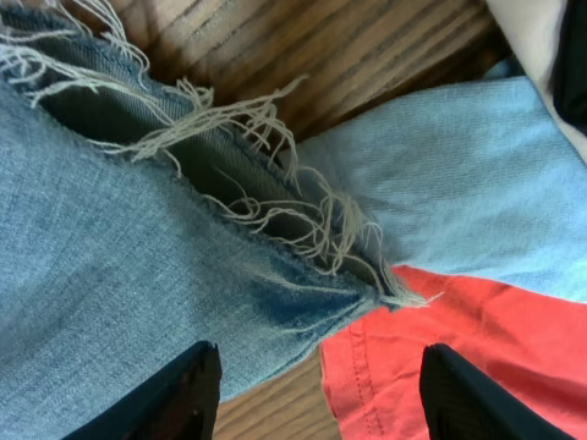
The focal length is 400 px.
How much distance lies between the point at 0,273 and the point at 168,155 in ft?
0.255

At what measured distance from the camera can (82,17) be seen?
0.339 ft

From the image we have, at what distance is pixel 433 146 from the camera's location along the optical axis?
0.370ft

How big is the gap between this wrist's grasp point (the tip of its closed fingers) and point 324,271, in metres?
0.035

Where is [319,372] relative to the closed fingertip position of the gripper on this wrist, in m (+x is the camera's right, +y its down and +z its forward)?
(0.006, 0.036, 0.088)

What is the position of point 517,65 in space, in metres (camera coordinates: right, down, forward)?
(0.060, -0.041, 0.102)

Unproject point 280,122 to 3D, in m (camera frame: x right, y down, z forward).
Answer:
(-0.004, -0.029, 0.117)

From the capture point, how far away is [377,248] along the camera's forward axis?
12.6 cm

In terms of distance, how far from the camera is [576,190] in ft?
0.382

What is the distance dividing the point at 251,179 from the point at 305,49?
0.129 ft

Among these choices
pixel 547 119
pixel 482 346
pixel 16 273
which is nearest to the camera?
pixel 547 119

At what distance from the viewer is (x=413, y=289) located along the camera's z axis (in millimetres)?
149

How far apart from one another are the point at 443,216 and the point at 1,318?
161 mm

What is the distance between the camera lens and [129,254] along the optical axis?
0.132 m

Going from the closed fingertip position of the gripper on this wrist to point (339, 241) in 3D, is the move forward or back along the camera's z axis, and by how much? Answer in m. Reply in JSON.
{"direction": "forward", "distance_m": 0.028}

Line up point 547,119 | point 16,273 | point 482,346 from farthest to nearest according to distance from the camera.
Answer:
point 482,346 > point 16,273 > point 547,119

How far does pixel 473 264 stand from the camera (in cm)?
13.4

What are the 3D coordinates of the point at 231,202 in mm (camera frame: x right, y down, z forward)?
(-19, -5, 123)

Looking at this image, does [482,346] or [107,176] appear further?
[482,346]

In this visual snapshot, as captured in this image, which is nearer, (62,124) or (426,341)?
(62,124)

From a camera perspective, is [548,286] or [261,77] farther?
[548,286]

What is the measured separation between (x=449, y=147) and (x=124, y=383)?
0.473 ft

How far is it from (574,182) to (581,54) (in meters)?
0.045

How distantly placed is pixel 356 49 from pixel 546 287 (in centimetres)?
11.2

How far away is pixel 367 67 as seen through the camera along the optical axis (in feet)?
0.358

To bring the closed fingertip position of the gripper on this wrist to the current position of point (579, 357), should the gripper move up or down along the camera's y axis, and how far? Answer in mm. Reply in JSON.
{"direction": "down", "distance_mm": 29}

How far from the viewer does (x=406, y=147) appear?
0.113 metres
